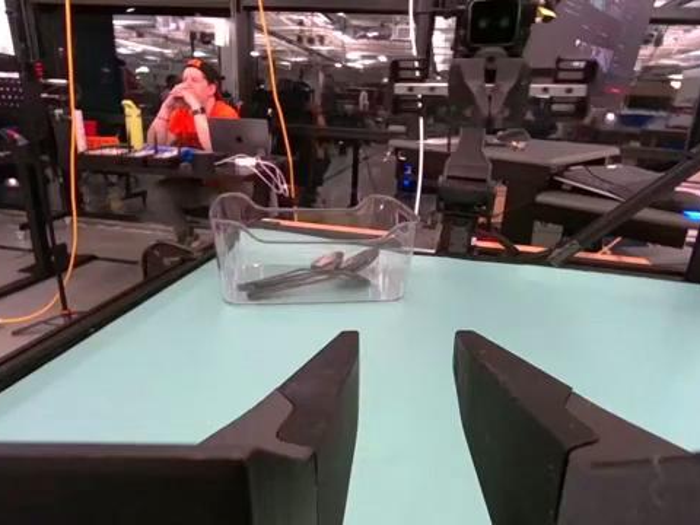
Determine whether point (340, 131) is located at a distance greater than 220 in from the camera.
No.

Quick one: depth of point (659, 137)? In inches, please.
123.9 in.

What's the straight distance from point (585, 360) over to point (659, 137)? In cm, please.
338.6 cm.

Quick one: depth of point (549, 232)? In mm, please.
1110 mm.

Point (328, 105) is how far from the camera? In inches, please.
142.6 in.

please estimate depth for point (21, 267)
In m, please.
3.073 m.

